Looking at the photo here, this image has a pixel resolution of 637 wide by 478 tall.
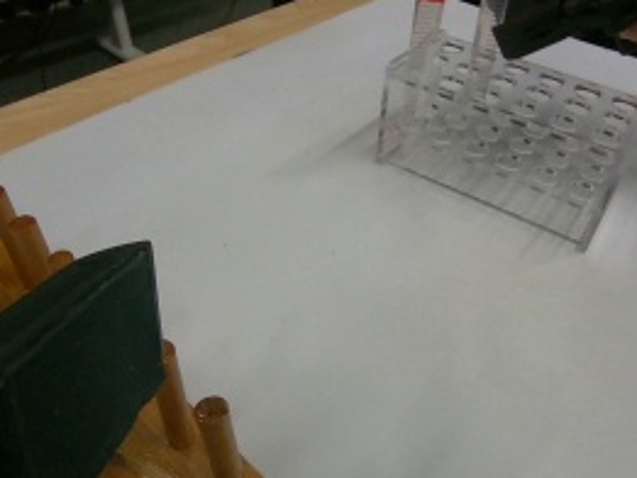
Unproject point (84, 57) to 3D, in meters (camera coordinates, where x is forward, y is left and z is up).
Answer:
(1.774, 0.752, 0.588)

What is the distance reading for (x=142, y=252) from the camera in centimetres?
8.2

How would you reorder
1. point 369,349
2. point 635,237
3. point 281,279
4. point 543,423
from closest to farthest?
point 543,423, point 369,349, point 281,279, point 635,237

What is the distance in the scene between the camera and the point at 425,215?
335 millimetres

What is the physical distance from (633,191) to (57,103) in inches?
18.15

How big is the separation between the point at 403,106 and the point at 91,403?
300mm

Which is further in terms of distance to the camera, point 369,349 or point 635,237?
point 635,237

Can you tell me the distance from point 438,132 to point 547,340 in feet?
0.480

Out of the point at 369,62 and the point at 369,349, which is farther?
the point at 369,62

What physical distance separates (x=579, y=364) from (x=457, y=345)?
6.2 cm

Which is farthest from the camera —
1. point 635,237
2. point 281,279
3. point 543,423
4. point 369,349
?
point 635,237

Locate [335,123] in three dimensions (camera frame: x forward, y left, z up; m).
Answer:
(0.414, -0.014, 0.090)

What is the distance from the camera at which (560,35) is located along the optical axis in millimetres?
297

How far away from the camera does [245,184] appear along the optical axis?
35.5 cm

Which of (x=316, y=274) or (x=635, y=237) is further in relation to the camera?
(x=635, y=237)

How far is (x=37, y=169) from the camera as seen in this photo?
1.189 feet

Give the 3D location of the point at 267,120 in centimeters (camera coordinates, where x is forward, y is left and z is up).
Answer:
(41.3, 3.8, 9.1)

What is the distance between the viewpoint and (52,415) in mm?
64

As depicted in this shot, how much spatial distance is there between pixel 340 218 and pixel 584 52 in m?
0.367

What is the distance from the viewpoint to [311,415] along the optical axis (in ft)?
0.770

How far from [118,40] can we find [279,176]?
1619mm

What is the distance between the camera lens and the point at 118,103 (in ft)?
1.523

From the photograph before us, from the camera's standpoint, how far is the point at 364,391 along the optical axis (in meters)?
0.244
